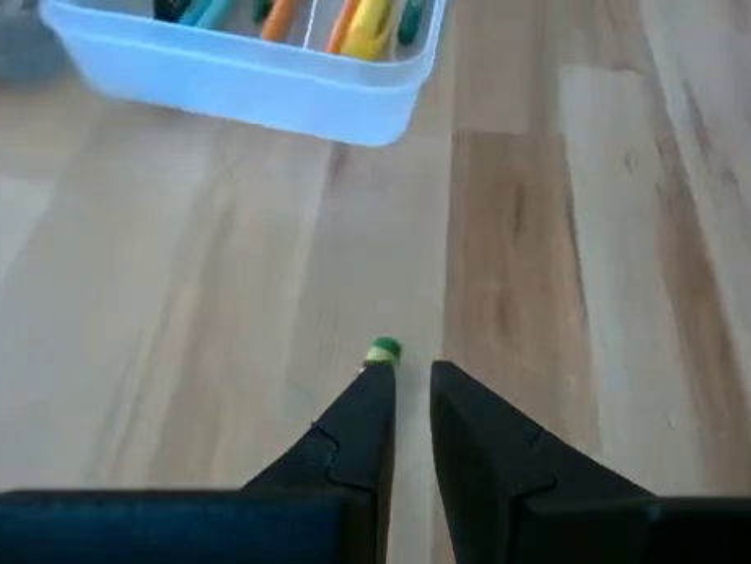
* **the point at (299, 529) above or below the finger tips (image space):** below
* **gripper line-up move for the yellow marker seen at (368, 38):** left: 1.1cm, up: 8.2cm
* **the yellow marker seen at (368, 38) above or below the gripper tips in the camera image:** above
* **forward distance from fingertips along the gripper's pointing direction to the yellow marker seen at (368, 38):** 14.3cm
